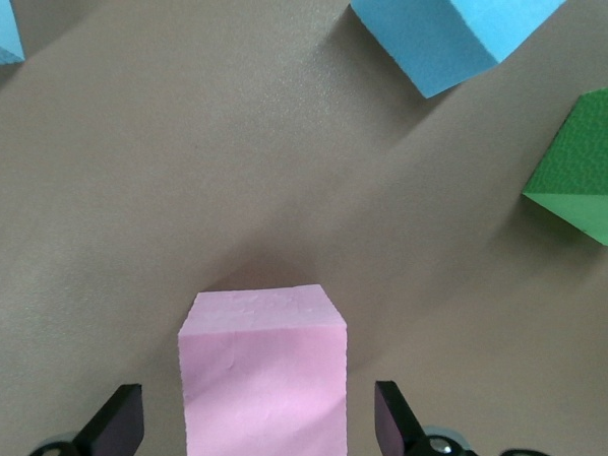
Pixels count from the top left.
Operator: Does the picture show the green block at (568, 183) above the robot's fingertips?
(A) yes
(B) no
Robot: A
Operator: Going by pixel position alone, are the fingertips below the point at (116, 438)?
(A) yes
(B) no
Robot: B
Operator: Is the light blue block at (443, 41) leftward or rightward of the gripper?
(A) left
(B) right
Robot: B
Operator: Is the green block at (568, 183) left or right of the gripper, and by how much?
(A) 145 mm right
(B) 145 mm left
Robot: A
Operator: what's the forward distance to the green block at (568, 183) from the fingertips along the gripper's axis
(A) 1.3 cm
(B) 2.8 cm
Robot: B
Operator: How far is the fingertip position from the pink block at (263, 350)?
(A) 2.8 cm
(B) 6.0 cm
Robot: A
